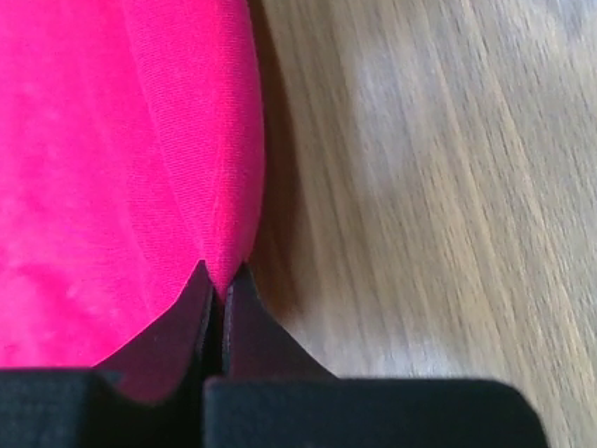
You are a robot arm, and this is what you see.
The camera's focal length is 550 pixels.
Q: Report the depth value at point (408,353). (in centimeters) No need to be exact. Write numbers in words.
A: eighteen centimetres
Q: What depth does the camera see point (9,51) at, in centimeters? No need to be exact. Write numbers in words.
A: twenty-one centimetres
Q: How far from the camera would you say point (386,169) is, in centimeters? No need to be exact. Write numbers in words.
A: eighteen centimetres
Q: How far is point (408,353) to point (386,169), in centimeters? No need to be exact. Write numbers in words.
A: six centimetres
Q: How far away from the viewer does point (350,219) sit, in centimeters? No need to be exact. Write numbers in words.
A: eighteen centimetres
Q: depth of point (524,236)
(in centimeters) No need to be exact. Write numbers in words.
A: seventeen centimetres
